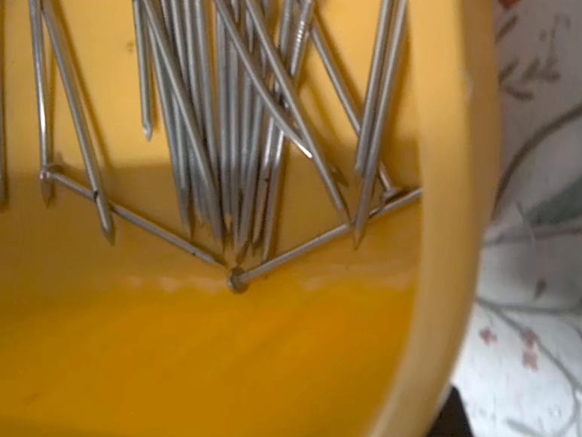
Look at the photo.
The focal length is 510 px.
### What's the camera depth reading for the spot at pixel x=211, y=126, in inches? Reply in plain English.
Close to 5.9 inches.

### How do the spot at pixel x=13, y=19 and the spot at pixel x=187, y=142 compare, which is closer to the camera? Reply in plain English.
Going with the spot at pixel x=187, y=142.

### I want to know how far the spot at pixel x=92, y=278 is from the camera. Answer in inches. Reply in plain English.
Its depth is about 7.7 inches.

